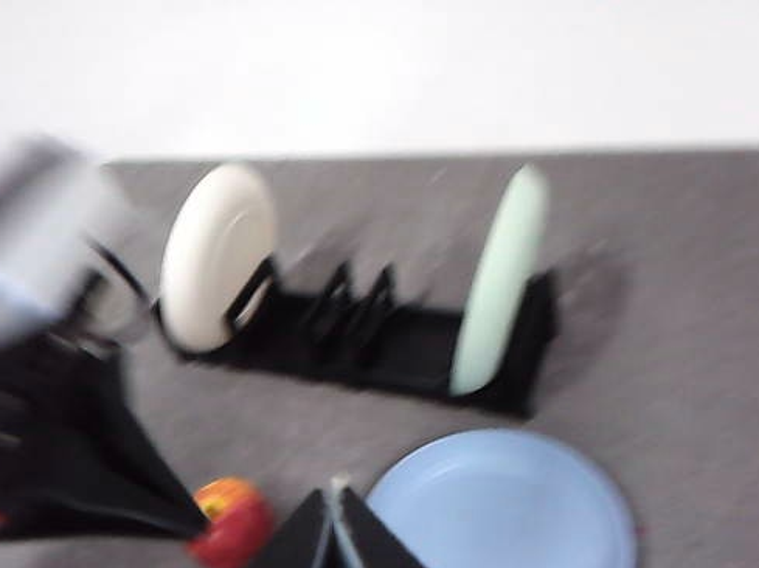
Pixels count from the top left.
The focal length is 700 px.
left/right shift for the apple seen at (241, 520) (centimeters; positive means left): 7
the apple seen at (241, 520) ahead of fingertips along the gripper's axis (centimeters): 36
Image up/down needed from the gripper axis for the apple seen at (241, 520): down
